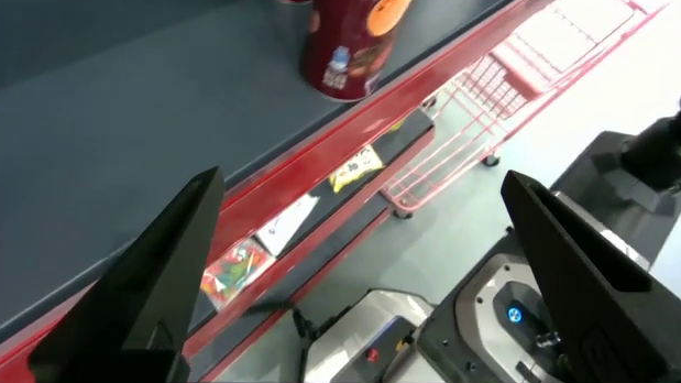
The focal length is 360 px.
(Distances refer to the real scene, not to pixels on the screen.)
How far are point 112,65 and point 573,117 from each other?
2.190 meters

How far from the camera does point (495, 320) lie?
38.8 cm

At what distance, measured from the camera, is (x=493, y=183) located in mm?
1577

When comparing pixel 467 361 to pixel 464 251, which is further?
pixel 464 251

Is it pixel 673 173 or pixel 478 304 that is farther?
pixel 673 173

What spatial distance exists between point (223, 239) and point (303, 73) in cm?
14.3

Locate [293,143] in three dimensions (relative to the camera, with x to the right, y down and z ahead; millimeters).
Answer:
(-34, -34, 260)

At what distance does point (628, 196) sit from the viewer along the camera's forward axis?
49.8cm

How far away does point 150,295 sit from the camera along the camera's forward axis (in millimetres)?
75

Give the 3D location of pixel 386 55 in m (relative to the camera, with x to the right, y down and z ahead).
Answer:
(0.034, -0.100, 0.272)

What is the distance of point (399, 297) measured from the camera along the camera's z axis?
1015 mm

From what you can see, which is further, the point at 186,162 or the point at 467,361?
the point at 467,361

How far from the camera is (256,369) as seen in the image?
1.011m

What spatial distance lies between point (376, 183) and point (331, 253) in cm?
38.5

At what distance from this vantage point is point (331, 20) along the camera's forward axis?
237mm

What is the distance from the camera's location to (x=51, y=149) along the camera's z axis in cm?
21.7

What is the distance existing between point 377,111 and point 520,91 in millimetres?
545

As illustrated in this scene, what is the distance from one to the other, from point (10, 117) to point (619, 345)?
307mm

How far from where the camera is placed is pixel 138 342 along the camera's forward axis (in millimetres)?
70

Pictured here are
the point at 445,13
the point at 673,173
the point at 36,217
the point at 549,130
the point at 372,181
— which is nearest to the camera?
the point at 36,217

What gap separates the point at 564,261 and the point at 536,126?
196.1 centimetres

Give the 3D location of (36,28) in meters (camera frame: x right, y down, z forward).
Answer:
(-0.211, -0.114, 0.253)

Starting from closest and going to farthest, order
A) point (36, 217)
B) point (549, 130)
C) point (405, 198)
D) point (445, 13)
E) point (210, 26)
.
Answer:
point (36, 217), point (210, 26), point (445, 13), point (405, 198), point (549, 130)
